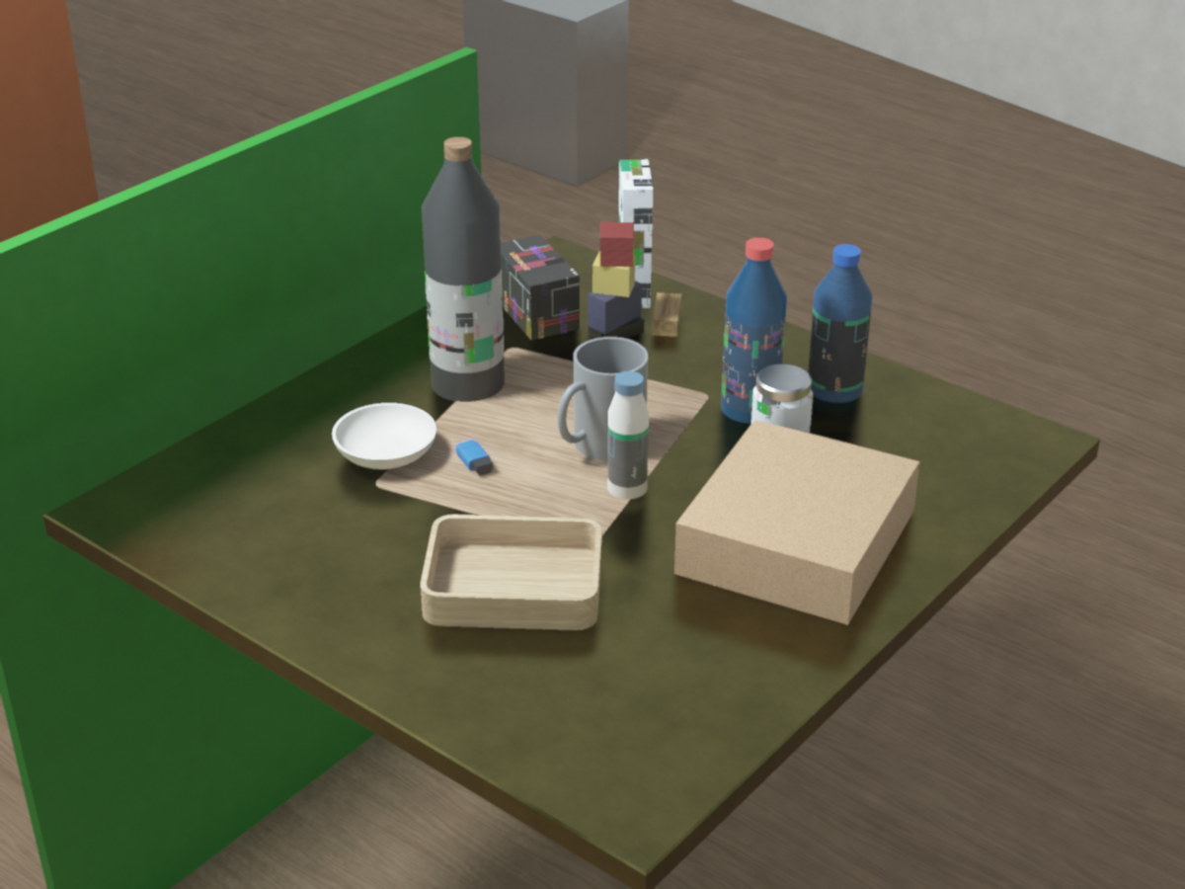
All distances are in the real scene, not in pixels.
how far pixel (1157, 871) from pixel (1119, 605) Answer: 0.62 m
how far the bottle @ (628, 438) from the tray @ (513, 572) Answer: 0.20 m
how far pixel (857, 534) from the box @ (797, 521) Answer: 0.06 m
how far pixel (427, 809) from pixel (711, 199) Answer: 2.17 m
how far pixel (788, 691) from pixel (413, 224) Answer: 1.03 m
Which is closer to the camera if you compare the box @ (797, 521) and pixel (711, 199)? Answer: the box @ (797, 521)
